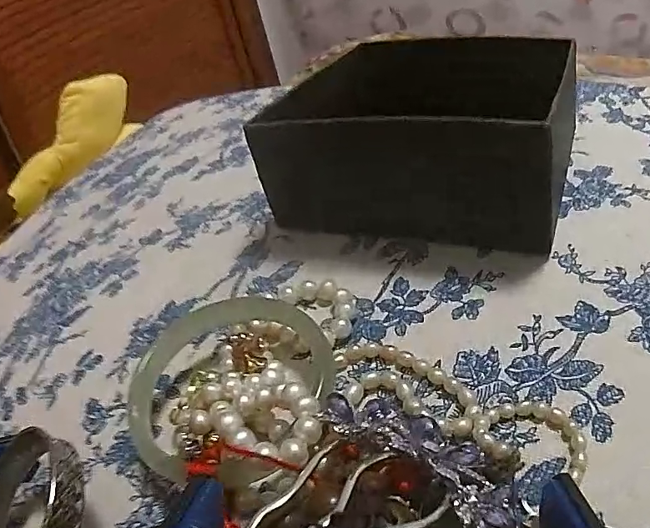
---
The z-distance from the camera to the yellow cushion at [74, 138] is 24.7 inches.
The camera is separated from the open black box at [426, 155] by 7.3 inches.
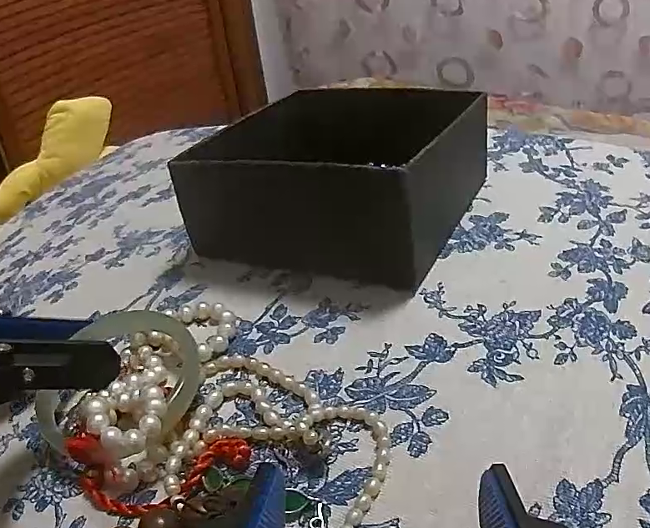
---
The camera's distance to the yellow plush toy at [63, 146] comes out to 26.1 inches.
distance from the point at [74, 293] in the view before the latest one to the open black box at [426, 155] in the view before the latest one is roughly 8.0 inches
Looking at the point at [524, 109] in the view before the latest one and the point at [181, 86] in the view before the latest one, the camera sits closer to the point at [524, 109] in the view before the latest one.
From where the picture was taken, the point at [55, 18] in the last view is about 33.7 inches away.
